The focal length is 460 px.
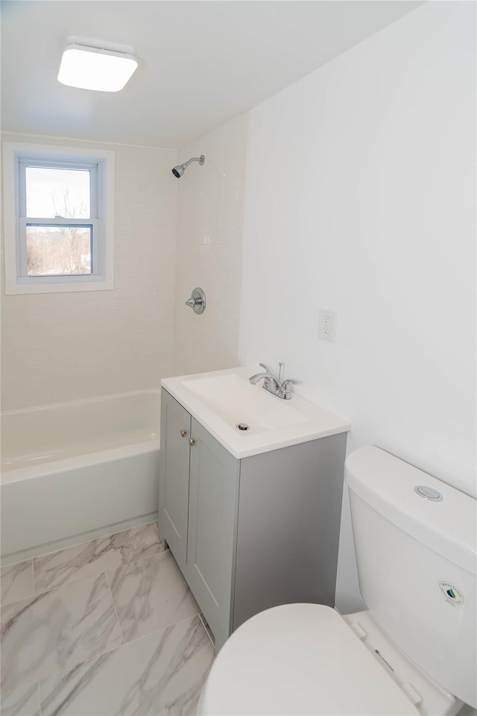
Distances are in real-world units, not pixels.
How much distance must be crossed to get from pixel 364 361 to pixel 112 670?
1439mm

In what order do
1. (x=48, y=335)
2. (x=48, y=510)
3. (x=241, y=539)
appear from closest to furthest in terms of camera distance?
(x=241, y=539)
(x=48, y=510)
(x=48, y=335)

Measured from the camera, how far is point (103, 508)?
94.0 inches

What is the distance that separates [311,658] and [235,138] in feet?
7.49

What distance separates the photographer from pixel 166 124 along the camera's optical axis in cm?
252

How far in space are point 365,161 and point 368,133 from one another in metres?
0.09

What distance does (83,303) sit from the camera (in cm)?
312

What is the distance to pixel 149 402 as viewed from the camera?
135 inches

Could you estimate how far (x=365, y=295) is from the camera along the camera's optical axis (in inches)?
63.3

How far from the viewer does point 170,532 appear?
86.6 inches

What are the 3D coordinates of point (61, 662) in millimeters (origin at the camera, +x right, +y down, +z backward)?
(-650, 1119, -1692)

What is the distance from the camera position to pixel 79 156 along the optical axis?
116 inches

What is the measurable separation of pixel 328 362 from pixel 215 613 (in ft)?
3.38

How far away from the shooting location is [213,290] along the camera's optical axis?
277cm

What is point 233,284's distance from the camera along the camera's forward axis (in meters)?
2.53

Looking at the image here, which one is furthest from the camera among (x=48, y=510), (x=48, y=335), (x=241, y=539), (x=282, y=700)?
(x=48, y=335)

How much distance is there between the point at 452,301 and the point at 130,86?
5.22 feet

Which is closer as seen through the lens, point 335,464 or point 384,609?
point 384,609

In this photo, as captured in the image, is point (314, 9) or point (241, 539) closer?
point (314, 9)

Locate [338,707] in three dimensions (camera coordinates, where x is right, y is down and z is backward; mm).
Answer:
(232, 807, -1064)

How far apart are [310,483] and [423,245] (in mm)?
899

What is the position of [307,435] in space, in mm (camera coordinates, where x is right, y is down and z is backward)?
(242, 274, -1619)

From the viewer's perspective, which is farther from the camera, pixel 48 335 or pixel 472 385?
pixel 48 335
